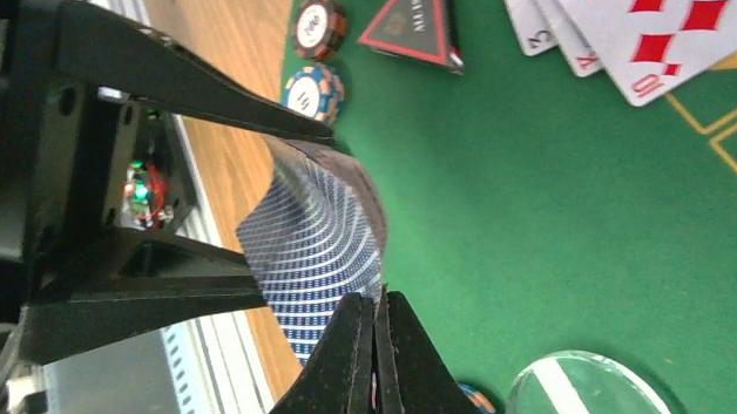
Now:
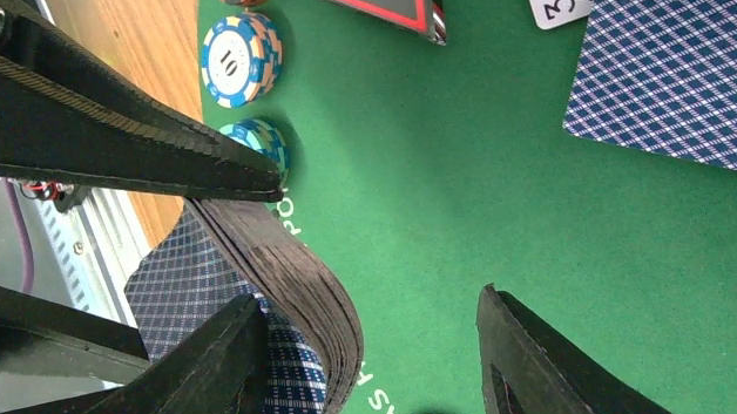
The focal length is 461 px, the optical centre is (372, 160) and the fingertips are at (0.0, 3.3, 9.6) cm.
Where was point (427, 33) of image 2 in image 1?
[447, 65]
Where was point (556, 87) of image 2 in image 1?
[541, 96]
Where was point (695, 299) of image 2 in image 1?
[657, 249]
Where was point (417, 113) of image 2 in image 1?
[441, 127]
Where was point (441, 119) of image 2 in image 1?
[459, 129]
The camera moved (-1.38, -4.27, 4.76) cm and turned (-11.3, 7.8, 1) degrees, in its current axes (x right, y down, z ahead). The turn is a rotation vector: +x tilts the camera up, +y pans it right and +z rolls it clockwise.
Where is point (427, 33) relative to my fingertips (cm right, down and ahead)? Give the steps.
Match in image 1: (447, 65)
Lens distortion: small
Without the rotation = (447, 65) rotated by (11.3, -7.8, -1) degrees = (384, -34)
Parallax in y = -34 - 33 = -67 px
Pixels from centre = -34 - 160 = -194 px
Depth = (focal length × move down - pixels from centre × move ahead) / parallax = (461 × (-4.27) - (-194) × 4.76) / (-67) = (-1968.47 - (-923.44)) / (-67) = -1045.03 / (-67) = 15.6 cm
Right of the camera = (x - centre x) × depth / focal length = (427 - 372) × 15.6 / 461 = 1.9 cm
Down from the camera = (y - centre y) × depth / focal length = (33 - 160) × 15.6 / 461 = -4.3 cm
Offset = (right, down, depth) - fingertips = (1.9, -4.3, 15.6) - (0.0, 3.3, 9.6) = (1.9, -7.6, 6.0) cm
Is that point where the fingertips would close? no
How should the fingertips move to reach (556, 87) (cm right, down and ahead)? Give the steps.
Match in image 1: (541, 96)
Lens distortion: small
Without the rotation = (541, 96) rotated by (11.3, -7.8, -1) degrees = (477, 1)
Parallax in y = 1 - 87 = -86 px
Pixels from centre = 1 - 160 = -159 px
Depth = (focal length × move down - pixels from centre × move ahead) / parallax = (461 × (-4.27) - (-159) × 4.76) / (-86) = (-1968.47 - (-756.84)) / (-86) = -1211.63 / (-86) = 14.1 cm
Right of the camera = (x - centre x) × depth / focal length = (556 - 372) × 14.1 / 461 = 5.6 cm
Down from the camera = (y - centre y) × depth / focal length = (87 - 160) × 14.1 / 461 = -2.2 cm
Offset = (right, down, depth) - fingertips = (5.6, -2.2, 14.1) - (0.0, 3.3, 9.6) = (5.6, -5.5, 4.5) cm
Is that point where the fingertips would close? no
